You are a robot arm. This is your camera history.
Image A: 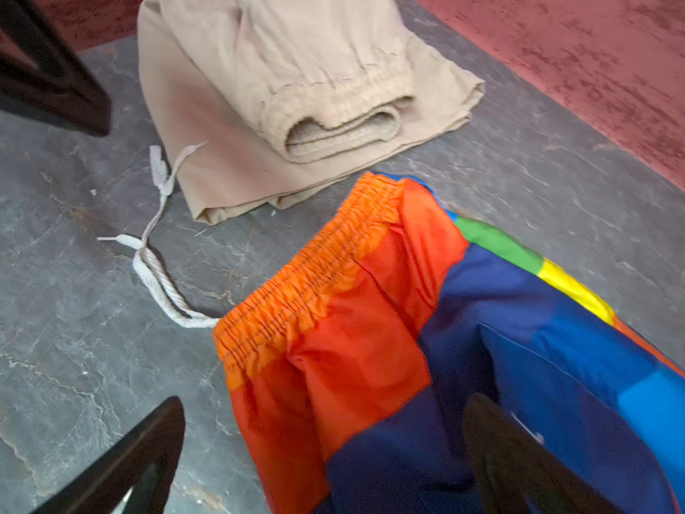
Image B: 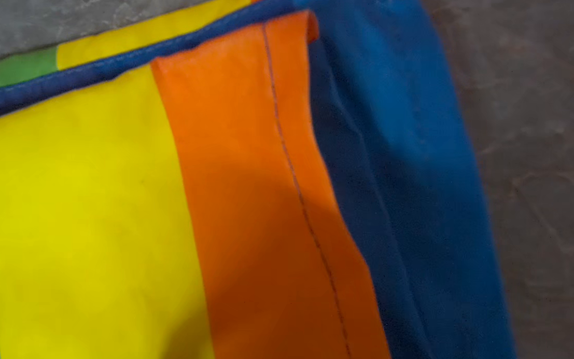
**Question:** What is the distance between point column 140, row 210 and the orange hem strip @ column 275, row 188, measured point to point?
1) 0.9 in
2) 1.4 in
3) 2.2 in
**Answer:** 2

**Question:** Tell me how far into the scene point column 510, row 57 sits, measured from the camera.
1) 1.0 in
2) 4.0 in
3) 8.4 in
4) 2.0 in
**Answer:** 2

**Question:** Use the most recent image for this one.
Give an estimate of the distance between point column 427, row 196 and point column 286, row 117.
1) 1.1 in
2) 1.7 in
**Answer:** 2

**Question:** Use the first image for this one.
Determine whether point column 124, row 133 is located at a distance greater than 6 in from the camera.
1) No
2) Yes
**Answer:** 2

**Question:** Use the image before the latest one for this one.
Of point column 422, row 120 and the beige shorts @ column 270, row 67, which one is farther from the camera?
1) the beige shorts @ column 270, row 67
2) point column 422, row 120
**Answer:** 2

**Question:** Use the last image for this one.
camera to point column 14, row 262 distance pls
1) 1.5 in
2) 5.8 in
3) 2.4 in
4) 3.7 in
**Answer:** 4

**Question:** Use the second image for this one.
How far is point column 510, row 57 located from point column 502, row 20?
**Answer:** 0.4 in.

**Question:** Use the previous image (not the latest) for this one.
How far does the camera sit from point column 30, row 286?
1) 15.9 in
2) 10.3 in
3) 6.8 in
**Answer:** 3

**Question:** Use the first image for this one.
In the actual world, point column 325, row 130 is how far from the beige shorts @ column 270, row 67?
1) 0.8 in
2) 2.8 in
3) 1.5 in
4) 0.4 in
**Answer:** 2

